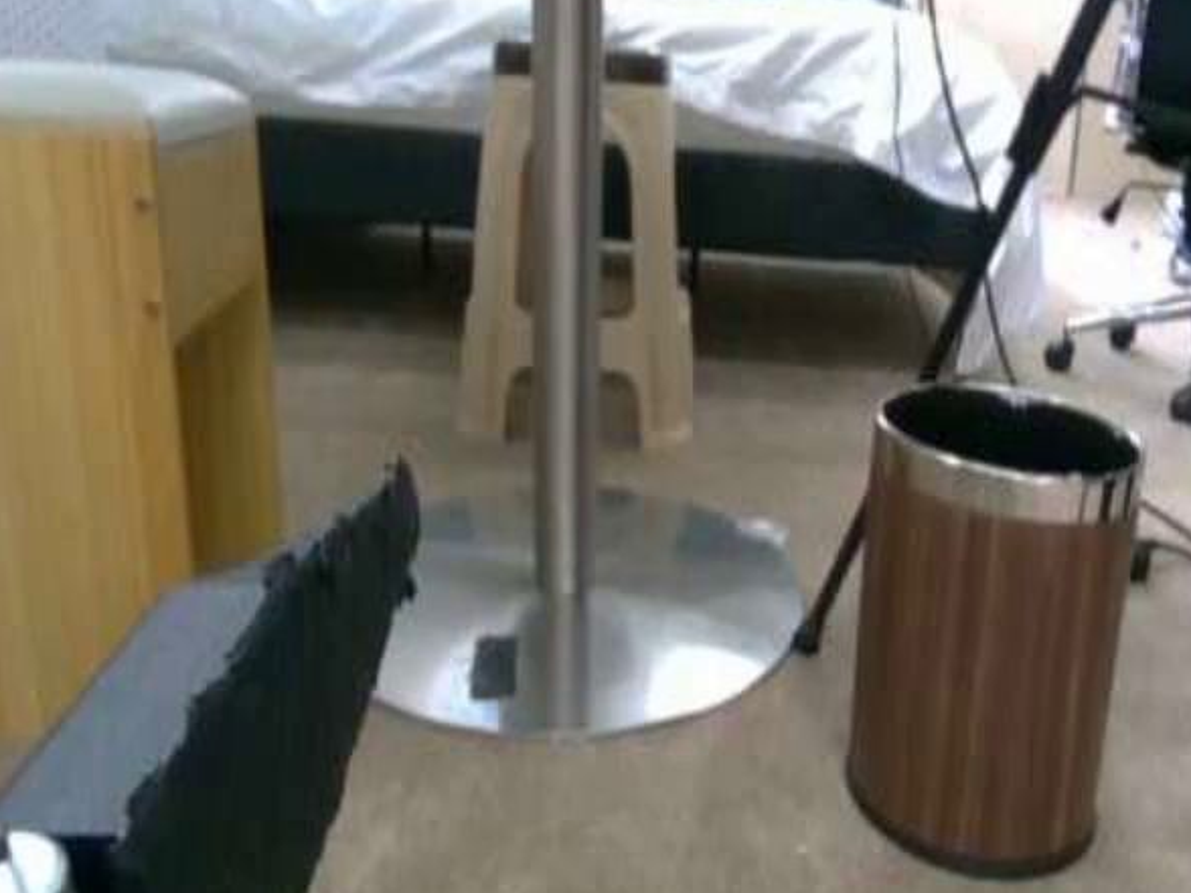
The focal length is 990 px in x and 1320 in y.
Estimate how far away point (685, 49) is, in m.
1.83
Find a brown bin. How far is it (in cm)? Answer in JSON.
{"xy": [1001, 489], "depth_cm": 69.6}
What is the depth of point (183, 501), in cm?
83.0
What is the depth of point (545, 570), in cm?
109.8
